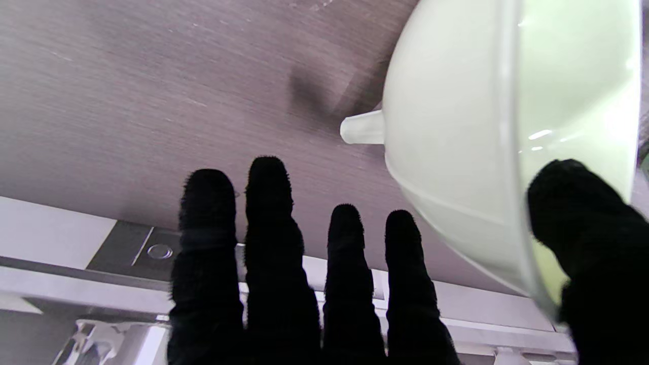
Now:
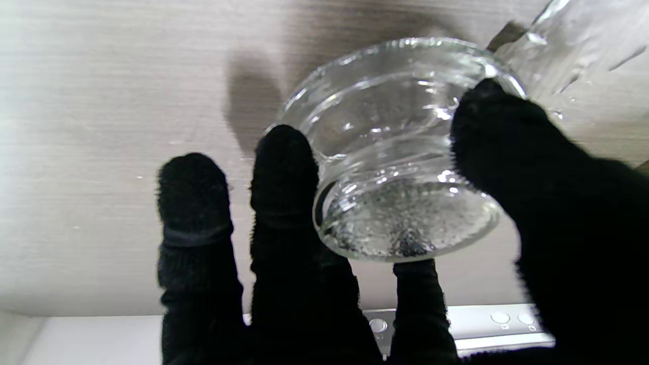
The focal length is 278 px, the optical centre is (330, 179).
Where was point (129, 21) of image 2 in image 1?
out of view
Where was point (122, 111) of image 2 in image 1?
out of view
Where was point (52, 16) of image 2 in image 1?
out of view
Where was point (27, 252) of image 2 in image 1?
out of view
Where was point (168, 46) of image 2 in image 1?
out of view
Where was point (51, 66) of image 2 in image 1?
out of view
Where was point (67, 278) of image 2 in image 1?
out of view
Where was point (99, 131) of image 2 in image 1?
out of view
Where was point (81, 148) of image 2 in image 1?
out of view
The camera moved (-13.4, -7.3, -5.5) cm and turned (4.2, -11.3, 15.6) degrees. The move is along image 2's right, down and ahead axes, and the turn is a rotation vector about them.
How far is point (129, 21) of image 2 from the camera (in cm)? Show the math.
Same point in image 1: out of view, so can't triangulate
Estimated depth ≈ 7.9 cm
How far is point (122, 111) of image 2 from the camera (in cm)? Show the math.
Same point in image 1: out of view, so can't triangulate
Estimated depth ≈ 10.5 cm
